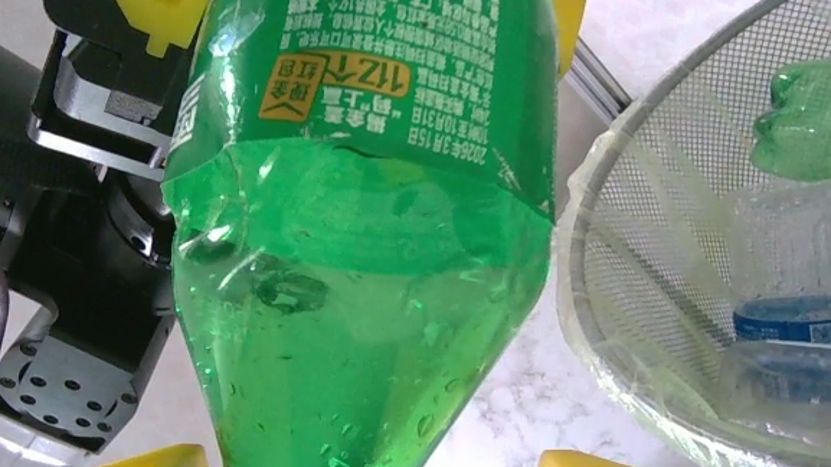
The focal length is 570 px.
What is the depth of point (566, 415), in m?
0.597
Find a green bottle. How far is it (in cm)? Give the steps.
Location: (795, 123)
Edges: (790, 64), (790, 178)
Span in the image = 178 - 64 = 114 px
Physical span ~ 5.9 cm
Depth = focal length * physical span / span in the image = 570 * 5.9 / 114 = 29.5 cm
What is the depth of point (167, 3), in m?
0.098
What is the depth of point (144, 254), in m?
0.200
